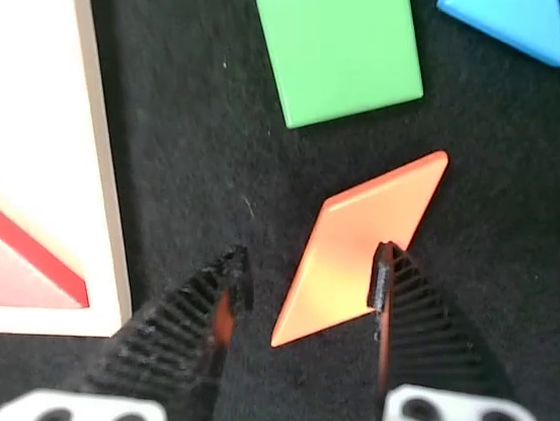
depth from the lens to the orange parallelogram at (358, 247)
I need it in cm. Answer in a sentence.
Looking through the camera, the orange parallelogram at (358, 247) is about 13.6 centimeters away.
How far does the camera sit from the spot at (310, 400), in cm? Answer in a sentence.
The camera is separated from the spot at (310, 400) by 15.7 centimeters.
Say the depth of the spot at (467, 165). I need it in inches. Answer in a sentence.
In camera coordinates, the spot at (467, 165) has a depth of 5.0 inches.
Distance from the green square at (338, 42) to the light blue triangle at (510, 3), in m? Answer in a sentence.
Going straight from the light blue triangle at (510, 3) to the green square at (338, 42) covers 0.040 meters.
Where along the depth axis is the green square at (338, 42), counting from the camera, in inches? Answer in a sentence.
The camera is separated from the green square at (338, 42) by 4.4 inches.
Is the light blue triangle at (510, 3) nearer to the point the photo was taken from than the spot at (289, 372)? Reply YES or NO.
YES
